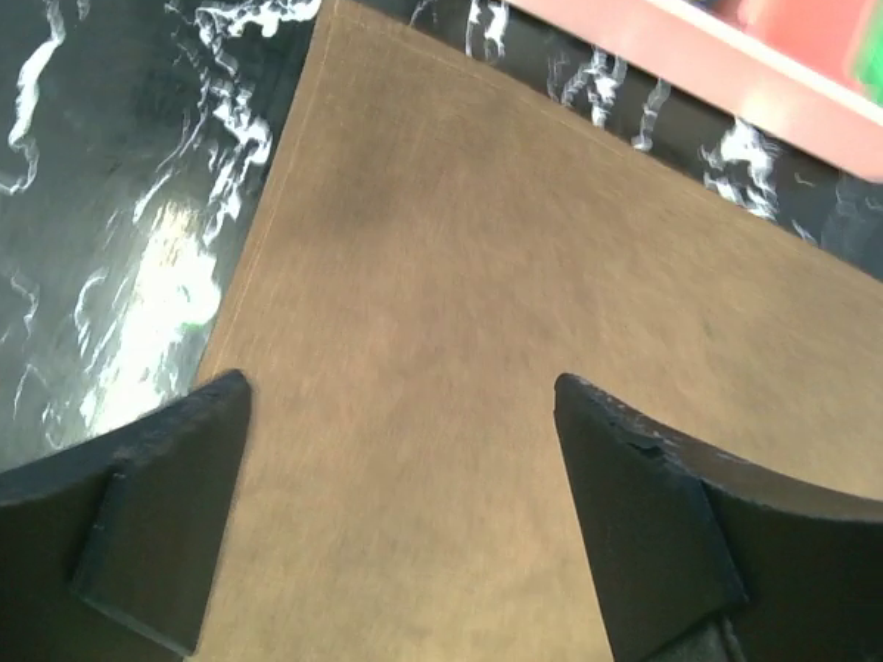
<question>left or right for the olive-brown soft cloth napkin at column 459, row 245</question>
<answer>right</answer>
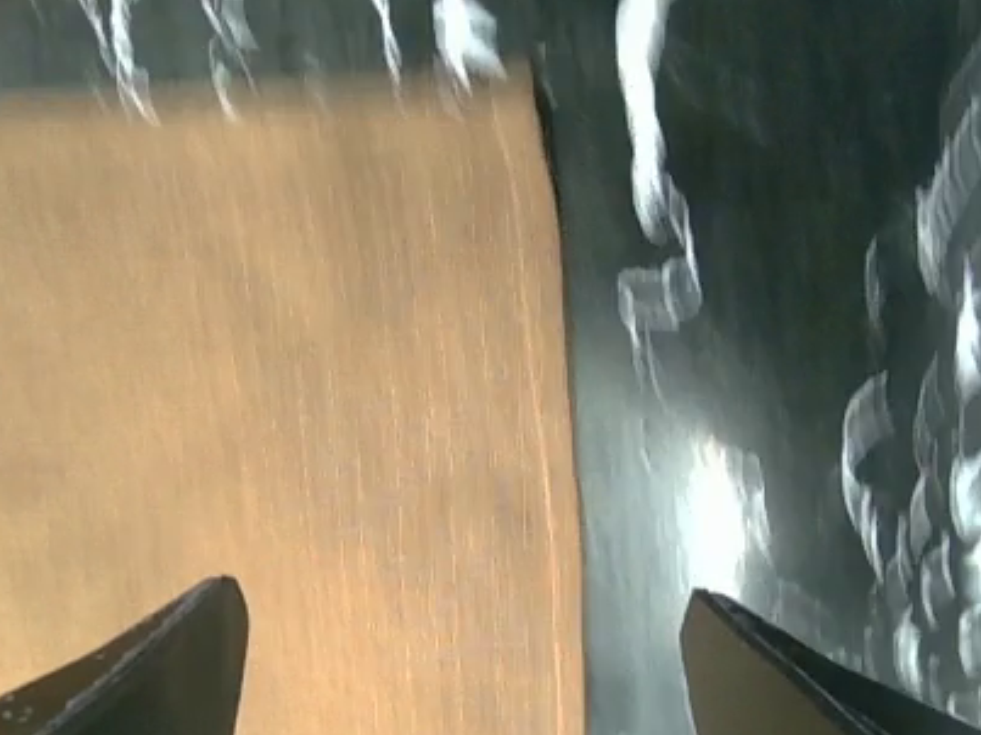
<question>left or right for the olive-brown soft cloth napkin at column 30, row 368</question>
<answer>left</answer>
